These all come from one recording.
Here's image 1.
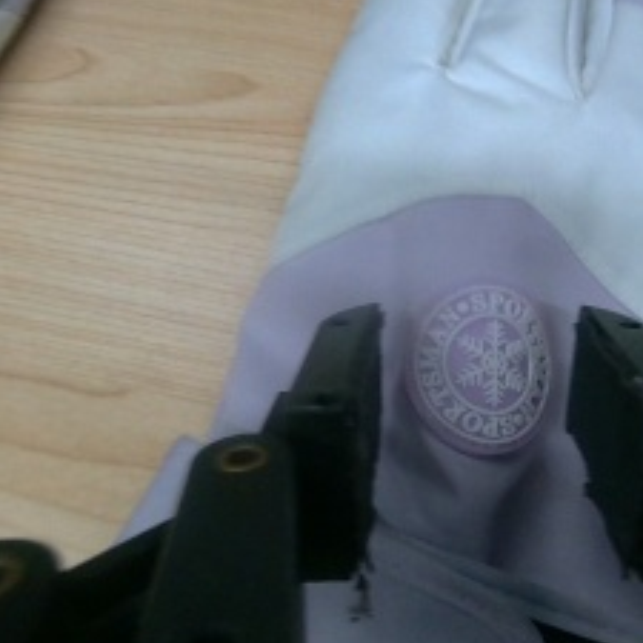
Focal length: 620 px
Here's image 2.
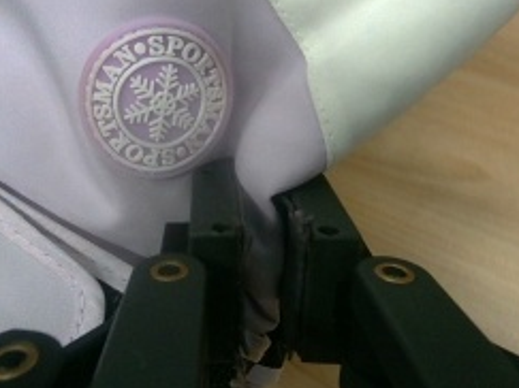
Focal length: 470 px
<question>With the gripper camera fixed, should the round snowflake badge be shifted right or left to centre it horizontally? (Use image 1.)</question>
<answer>left</answer>
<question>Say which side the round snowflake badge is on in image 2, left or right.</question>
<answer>left</answer>
